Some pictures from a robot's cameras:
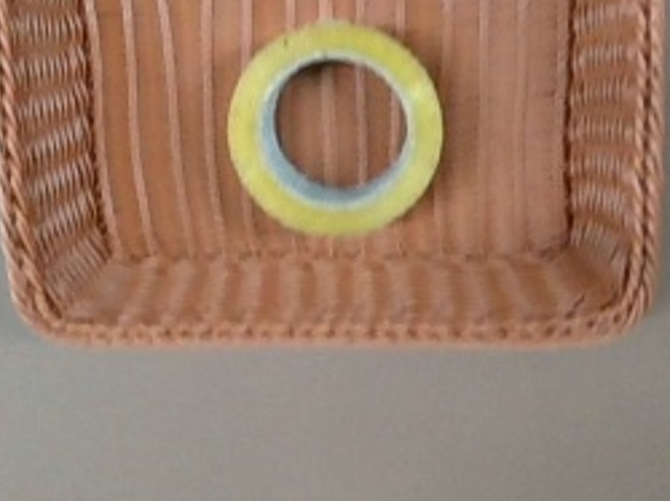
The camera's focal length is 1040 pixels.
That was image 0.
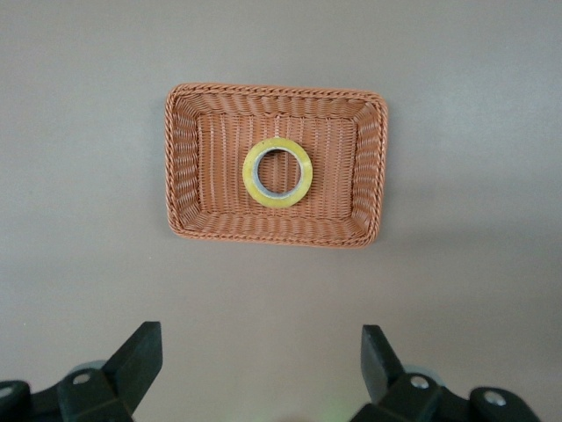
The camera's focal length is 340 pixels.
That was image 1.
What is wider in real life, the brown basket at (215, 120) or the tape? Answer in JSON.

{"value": "brown basket"}

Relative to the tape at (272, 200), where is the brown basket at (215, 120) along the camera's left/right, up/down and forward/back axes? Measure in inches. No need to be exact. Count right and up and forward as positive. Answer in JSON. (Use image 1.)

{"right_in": -4, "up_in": 5, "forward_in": 1}

